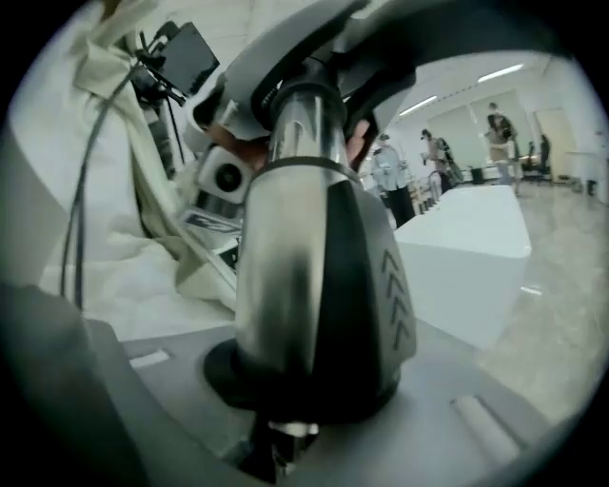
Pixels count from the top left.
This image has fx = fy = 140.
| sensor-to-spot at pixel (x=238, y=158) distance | 7.7 cm |
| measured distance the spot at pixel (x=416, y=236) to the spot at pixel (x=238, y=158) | 92.4 cm |
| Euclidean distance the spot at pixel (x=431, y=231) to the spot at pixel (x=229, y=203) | 97.3 cm |
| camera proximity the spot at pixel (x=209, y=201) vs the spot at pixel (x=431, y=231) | the spot at pixel (x=209, y=201) |
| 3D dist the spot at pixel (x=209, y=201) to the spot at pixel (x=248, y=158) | 3.8 cm |
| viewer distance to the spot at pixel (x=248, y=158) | 8.4 cm |
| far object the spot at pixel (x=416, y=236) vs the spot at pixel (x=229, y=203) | the spot at pixel (x=416, y=236) |
